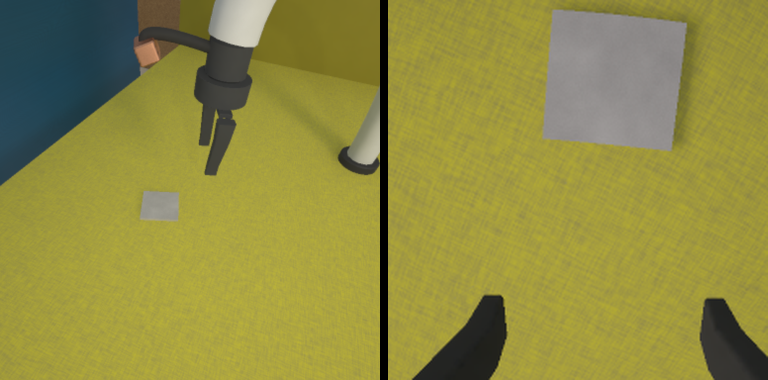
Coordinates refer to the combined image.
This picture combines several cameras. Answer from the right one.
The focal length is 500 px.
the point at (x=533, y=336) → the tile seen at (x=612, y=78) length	167 mm
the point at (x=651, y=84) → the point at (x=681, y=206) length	71 mm
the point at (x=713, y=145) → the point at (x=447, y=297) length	186 mm
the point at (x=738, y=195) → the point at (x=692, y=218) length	30 mm
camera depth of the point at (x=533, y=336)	311 mm
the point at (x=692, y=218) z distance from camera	284 mm
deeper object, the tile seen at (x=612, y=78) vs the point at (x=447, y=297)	the point at (x=447, y=297)
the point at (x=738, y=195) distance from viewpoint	279 mm
